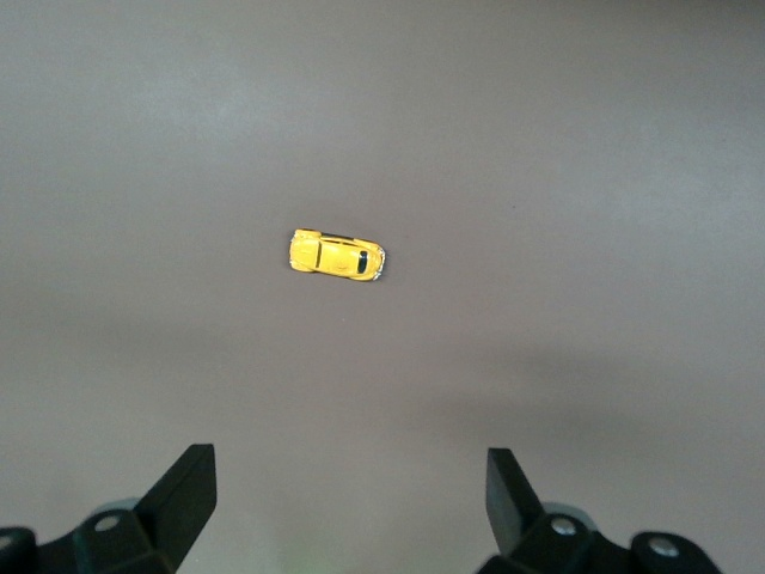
The maximum extent of the yellow beetle car at pixel (356, 260) is roughly 4.1 inches.
The physical width of the yellow beetle car at pixel (356, 260) comes out to 1.7 inches.
The distance between the lens and the yellow beetle car at pixel (356, 260) is 20.3 inches.
